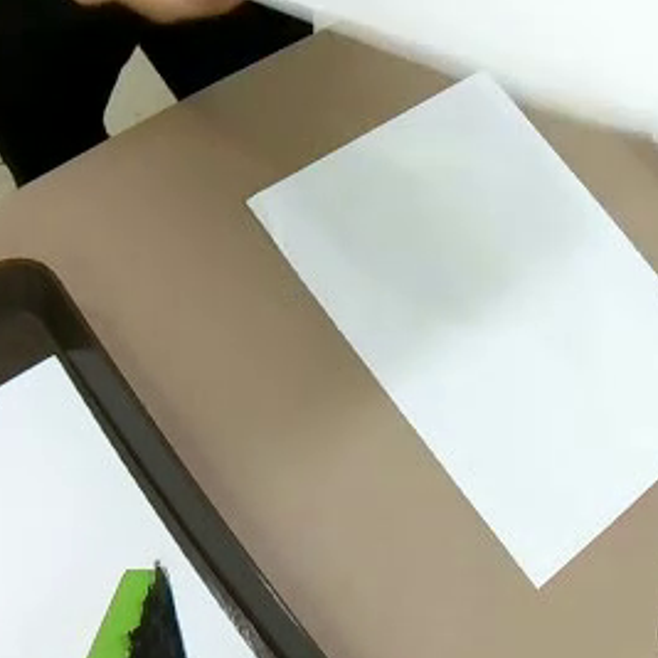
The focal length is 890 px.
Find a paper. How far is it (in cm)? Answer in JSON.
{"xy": [494, 301], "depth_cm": 56.5}
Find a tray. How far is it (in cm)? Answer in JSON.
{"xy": [8, 316], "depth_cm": 48.5}
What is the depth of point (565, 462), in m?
0.536
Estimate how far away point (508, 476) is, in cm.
52.6
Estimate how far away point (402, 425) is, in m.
0.523
